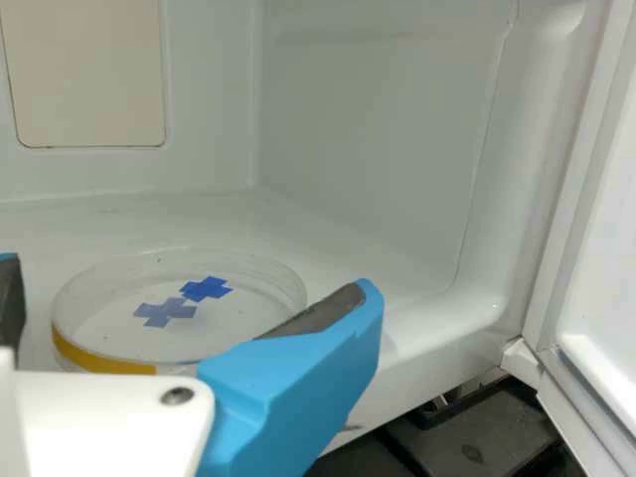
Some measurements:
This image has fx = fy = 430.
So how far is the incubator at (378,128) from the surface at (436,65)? about 2.0 in
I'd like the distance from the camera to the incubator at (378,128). about 10.5 in
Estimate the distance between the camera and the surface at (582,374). about 7.0 in
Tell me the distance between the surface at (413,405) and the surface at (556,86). about 6.1 in
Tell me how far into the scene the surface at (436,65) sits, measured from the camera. about 9.1 in
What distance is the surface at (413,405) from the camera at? about 8.1 in
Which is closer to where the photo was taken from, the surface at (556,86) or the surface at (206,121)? the surface at (556,86)
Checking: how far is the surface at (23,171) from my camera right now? about 11.6 in
